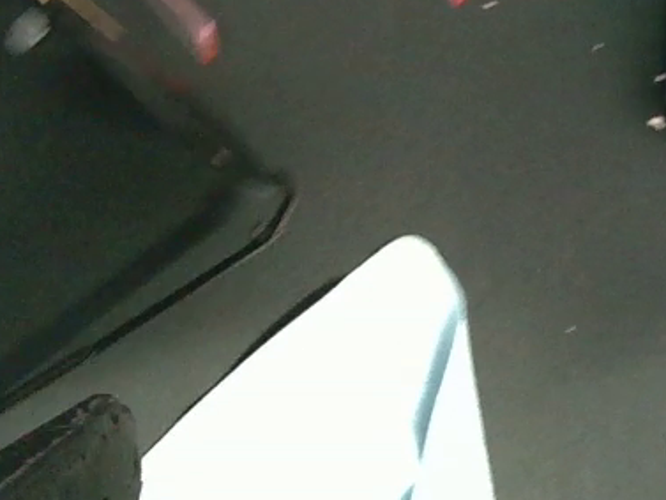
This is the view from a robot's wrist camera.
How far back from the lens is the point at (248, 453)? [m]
Approximately 0.175 m.

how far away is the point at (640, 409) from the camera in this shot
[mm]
Approximately 228 mm.

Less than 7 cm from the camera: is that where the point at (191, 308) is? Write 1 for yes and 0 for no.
0

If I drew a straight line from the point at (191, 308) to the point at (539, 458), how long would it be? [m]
Approximately 0.115 m.

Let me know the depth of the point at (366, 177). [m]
Approximately 0.193 m.

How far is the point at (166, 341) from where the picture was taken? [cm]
Approximately 17.0 cm.

